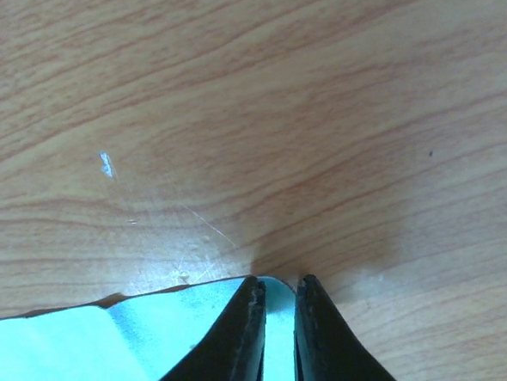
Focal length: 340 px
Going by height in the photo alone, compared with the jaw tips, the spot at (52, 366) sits lower.
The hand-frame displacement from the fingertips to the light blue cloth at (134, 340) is 1.8 inches to the left, 0.9 inches down and 0.0 inches back.
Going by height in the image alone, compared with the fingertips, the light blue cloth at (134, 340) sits lower.
